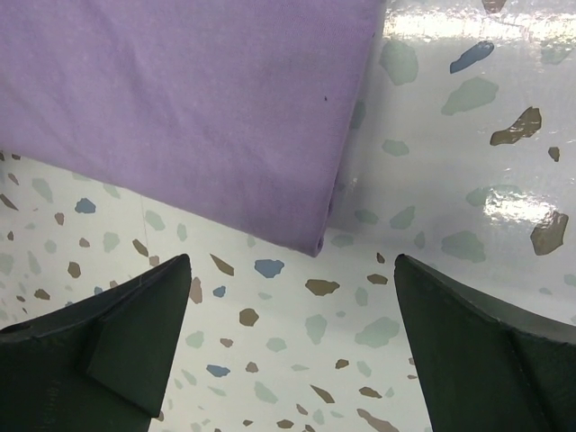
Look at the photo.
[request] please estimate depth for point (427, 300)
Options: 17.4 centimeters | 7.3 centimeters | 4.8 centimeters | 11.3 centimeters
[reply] 11.3 centimeters
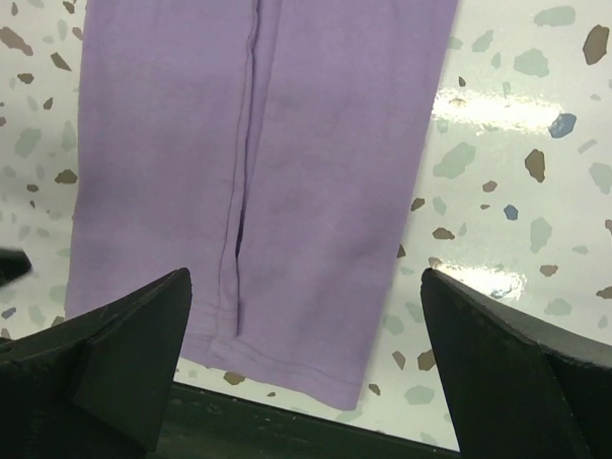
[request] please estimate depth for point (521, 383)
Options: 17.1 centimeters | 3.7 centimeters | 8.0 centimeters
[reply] 8.0 centimeters
